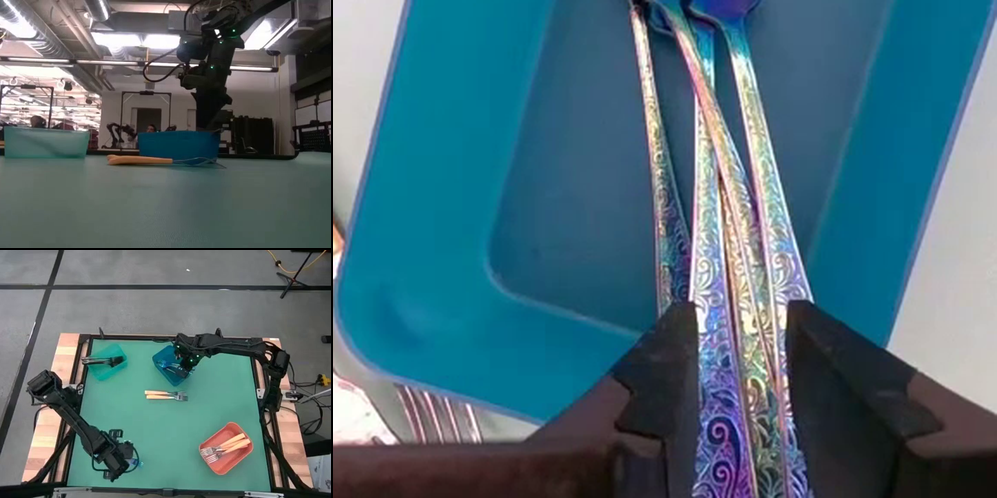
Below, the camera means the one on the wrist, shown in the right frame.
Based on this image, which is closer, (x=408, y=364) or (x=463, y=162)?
(x=408, y=364)

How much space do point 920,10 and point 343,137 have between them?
19.4cm

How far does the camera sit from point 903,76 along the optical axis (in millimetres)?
160

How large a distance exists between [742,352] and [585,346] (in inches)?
2.69

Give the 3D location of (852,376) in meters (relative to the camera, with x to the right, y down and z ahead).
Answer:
(0.025, 0.017, 0.073)

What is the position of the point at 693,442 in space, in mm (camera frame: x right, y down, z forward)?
(5, 33, 95)

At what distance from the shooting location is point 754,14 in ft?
0.604

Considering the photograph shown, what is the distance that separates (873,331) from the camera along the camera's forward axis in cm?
13.0

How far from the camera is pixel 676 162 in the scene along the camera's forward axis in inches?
7.39

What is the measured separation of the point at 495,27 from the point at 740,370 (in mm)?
117

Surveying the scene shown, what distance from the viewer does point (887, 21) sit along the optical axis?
0.181m

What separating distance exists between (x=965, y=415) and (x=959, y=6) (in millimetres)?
112

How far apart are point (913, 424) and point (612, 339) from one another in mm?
141

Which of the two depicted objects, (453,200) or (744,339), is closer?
(744,339)

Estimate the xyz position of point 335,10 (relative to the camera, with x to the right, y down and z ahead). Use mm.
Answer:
(-114, -83, 195)

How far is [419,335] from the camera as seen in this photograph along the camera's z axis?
152 mm

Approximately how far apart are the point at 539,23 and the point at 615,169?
0.176 ft

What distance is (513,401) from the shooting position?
13.7 cm

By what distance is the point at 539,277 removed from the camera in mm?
198

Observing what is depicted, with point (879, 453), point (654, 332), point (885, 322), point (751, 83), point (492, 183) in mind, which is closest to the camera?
point (879, 453)

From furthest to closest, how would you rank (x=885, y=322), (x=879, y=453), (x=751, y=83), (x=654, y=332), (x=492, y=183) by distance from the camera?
(x=492, y=183) → (x=751, y=83) → (x=885, y=322) → (x=654, y=332) → (x=879, y=453)

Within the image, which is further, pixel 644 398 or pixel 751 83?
pixel 751 83

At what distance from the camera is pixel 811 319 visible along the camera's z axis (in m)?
0.094
